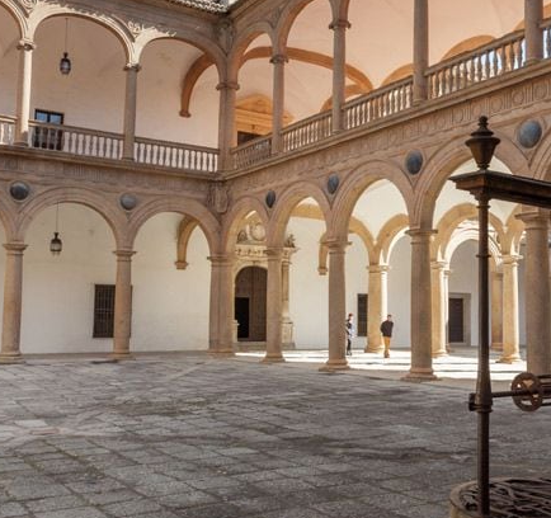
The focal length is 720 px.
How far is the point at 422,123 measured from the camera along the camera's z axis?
13200 mm

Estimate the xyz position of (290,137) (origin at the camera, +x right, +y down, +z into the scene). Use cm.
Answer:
(40, -299, 1793)

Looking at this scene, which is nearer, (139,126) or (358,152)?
(358,152)

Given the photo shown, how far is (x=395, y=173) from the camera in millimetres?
13799

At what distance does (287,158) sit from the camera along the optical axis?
17302 mm

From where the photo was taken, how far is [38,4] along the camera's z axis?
18.1 metres

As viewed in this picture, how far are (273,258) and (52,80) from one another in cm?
876

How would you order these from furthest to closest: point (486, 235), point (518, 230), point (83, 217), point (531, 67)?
point (83, 217), point (518, 230), point (531, 67), point (486, 235)

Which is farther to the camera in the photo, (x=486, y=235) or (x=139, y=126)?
(x=139, y=126)

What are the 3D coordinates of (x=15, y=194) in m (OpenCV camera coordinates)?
(-5.93, -1.50, 17.84)

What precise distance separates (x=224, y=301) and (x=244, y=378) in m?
6.50

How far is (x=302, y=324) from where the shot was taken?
23.7 m

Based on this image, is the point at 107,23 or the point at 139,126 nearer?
the point at 107,23

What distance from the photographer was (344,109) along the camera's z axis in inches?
613

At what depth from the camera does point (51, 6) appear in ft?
59.8

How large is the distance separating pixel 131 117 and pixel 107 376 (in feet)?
25.1

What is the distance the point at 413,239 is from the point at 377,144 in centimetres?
223

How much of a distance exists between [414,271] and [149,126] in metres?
12.0

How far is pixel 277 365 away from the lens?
16.9 m

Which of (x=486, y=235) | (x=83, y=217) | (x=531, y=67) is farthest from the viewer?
(x=83, y=217)

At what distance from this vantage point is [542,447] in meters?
6.45

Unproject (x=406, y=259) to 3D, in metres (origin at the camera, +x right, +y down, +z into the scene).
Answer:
(4.74, 0.02, 25.65)

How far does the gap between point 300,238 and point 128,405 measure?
1434 centimetres
